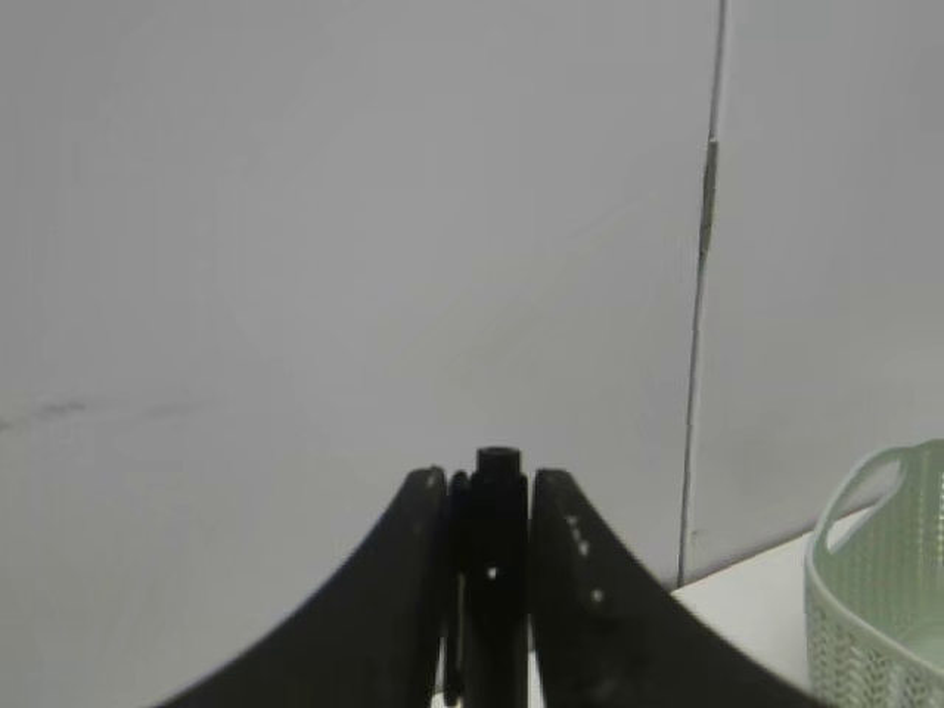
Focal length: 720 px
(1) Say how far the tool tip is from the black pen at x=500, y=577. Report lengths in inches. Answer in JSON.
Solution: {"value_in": 0.7}
